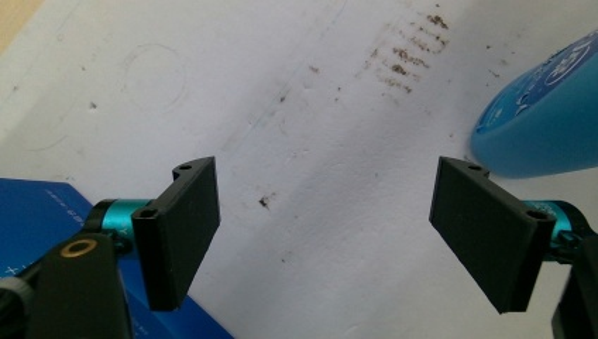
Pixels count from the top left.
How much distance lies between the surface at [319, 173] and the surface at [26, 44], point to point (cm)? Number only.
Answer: 26.2
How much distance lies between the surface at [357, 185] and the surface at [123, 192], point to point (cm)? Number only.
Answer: 17.5
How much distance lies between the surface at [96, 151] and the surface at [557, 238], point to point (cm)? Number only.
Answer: 27.4
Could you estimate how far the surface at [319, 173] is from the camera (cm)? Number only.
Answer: 21.9
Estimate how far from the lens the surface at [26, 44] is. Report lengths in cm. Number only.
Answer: 25.0
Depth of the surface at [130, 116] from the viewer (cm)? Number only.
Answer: 23.6
